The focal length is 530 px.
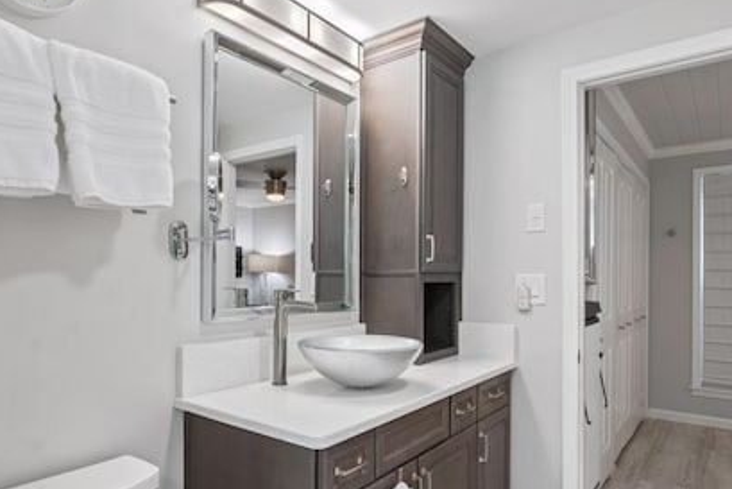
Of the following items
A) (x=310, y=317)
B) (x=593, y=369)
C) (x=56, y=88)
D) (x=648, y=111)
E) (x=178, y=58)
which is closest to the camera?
(x=56, y=88)

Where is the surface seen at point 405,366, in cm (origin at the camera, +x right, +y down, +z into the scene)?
(13, 41, 179)

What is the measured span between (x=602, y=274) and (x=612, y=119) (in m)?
0.98

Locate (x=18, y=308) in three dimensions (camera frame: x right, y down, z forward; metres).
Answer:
(-0.85, 0.16, 1.24)

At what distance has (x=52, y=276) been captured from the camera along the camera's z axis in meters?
1.32

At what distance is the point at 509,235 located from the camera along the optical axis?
242cm

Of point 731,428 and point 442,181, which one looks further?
point 731,428

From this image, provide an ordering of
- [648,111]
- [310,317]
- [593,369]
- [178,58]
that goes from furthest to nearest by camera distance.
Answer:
[648,111] → [593,369] → [310,317] → [178,58]

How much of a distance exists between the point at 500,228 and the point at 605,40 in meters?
0.85

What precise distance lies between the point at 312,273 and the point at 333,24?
3.40 ft

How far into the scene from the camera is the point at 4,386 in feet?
3.95

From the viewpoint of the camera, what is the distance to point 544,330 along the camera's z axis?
7.56 feet

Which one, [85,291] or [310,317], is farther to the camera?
[310,317]

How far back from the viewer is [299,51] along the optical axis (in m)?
2.11

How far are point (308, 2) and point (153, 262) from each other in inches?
47.0

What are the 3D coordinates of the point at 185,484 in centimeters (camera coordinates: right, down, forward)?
(-56, 74, 158)

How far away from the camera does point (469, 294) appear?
8.28 ft

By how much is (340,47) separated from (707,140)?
359cm

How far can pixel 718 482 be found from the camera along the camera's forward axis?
326cm

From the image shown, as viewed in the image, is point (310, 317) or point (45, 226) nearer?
point (45, 226)

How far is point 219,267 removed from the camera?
5.71ft

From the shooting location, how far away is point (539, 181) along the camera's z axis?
7.73 feet

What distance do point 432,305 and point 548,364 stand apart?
577 millimetres
